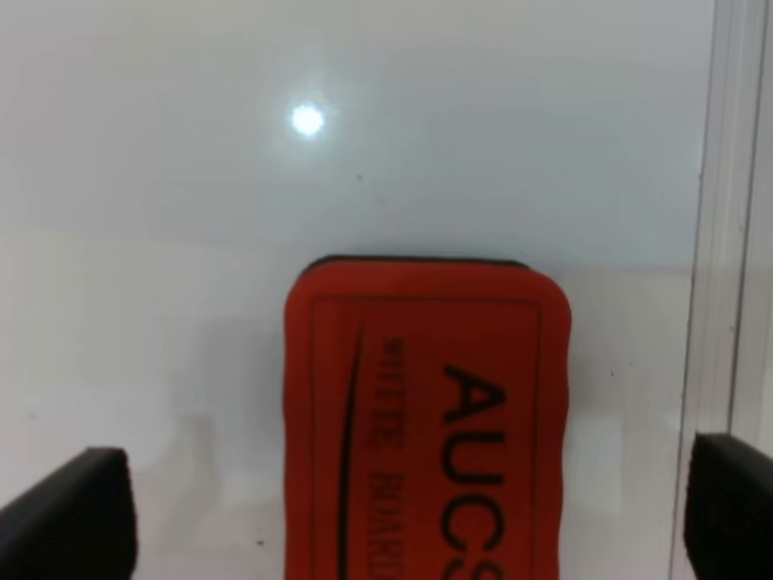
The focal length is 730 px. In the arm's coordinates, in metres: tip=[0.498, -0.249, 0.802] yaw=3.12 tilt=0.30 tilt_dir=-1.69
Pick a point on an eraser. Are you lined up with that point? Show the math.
Eraser: pixel (425, 417)
Going straight down, the gripper lands at: (390, 413)
Offset right in the image ≈ 0.007 m
Offset up in the image ≈ -0.001 m
Image right, in the arm's axes = (cos(yaw), sin(yaw)) = (cos(3.12), sin(3.12)) = (-1.000, 0.022)
Image up, in the arm's axes = (-sin(yaw), cos(yaw)) = (-0.022, -1.000)
Move = offset right × image right + offset up × image up = 0.007 × (-1.000, 0.022) + (-0.001) × (-0.022, -1.000) = (-0.007, 0.001) m
Target = tip + move = (0.498, -0.249) + (-0.007, 0.001) = (0.491, -0.248) m
Distance to move = √((-0.007)² + 0.001²) = 0.007 m
Lined up (within 0.02 m)? 0.007 < 0.02, so yes
